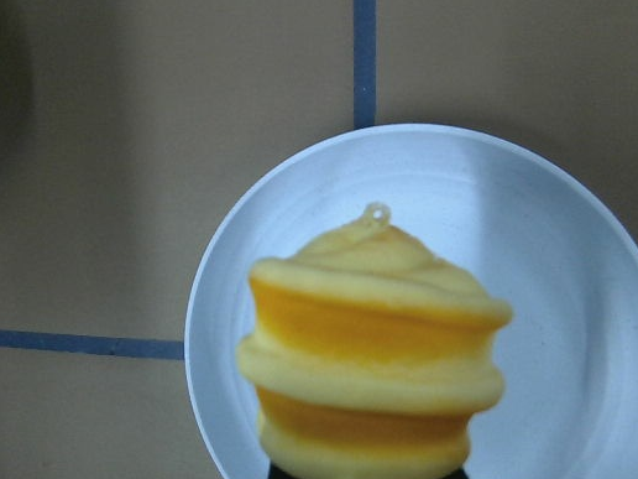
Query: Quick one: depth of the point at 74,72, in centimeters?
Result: roughly 29.9 cm
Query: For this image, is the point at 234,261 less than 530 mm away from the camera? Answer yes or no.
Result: yes
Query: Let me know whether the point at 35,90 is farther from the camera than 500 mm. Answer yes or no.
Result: no
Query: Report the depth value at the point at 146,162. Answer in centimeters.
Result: roughly 29.2 cm
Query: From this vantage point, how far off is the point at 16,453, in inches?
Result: roughly 13.3 in
